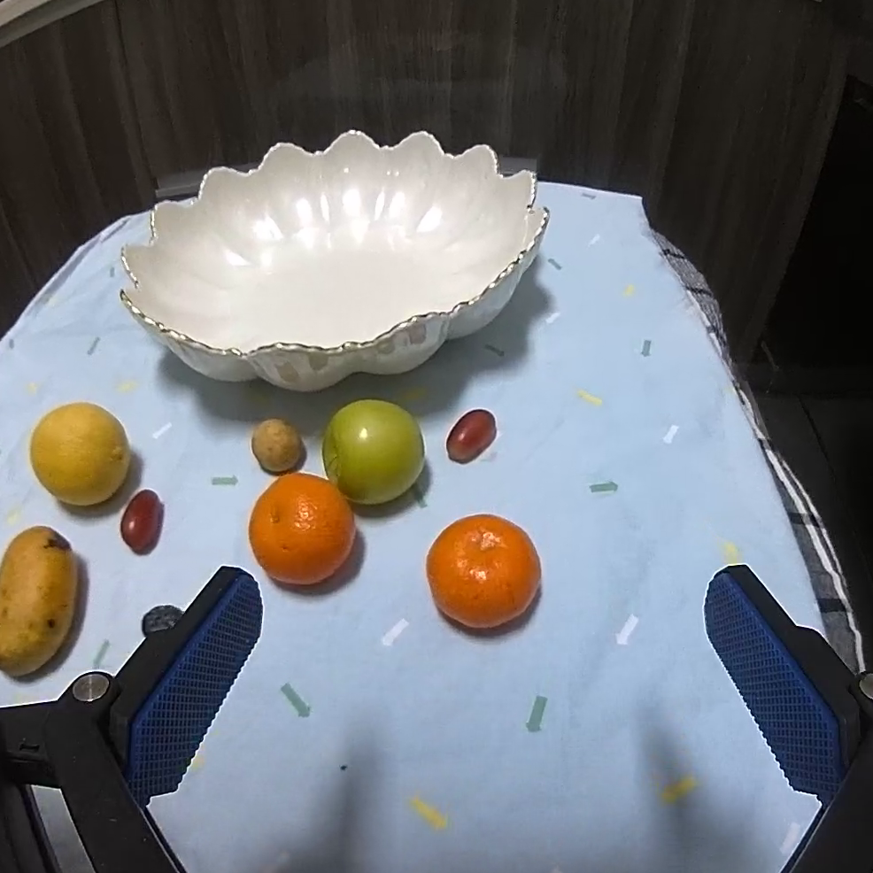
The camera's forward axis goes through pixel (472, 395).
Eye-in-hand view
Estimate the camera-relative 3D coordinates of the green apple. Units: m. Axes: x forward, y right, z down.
(0.229, -0.046, 0.015)
